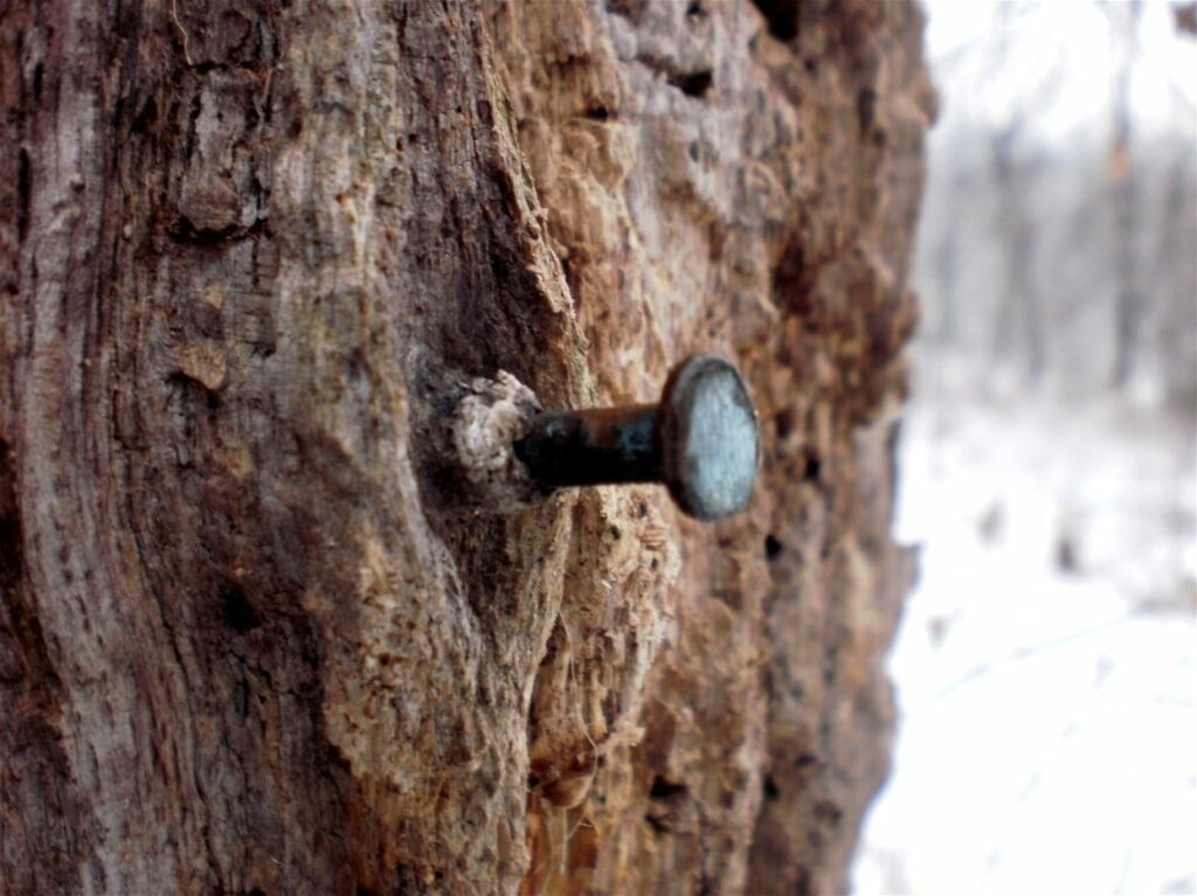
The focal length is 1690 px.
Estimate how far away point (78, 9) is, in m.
0.12
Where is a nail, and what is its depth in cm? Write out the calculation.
Location: (657, 440)
Opposite edges: (516, 455), (758, 433)
Size in the image = sqrt((758 - 516)^2 + (455 - 433)^2) = 243 px
True size: about 1.5 cm
Depth = focal length * true size / size in the image = 1690 * 1.5 / 243 = 10.4 cm
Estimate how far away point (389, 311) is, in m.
0.11
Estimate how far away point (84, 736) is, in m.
0.12
